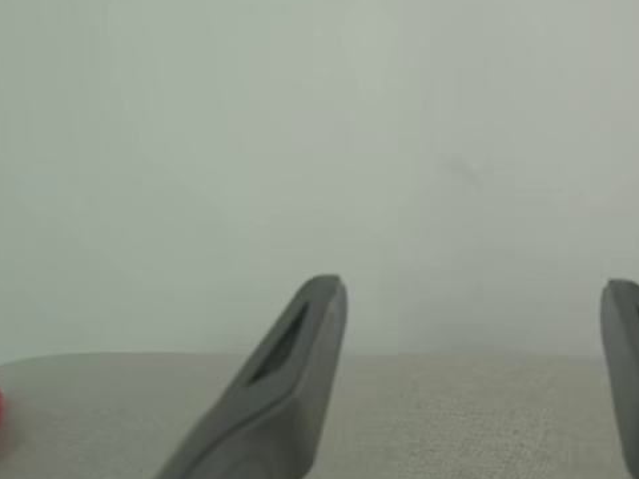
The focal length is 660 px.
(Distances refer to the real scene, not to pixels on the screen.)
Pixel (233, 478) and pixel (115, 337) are 832 millimetres apart.
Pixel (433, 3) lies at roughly 525 millimetres from the camera.
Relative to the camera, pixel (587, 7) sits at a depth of 460 millimetres.
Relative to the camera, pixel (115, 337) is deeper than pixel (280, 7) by 270 millimetres.
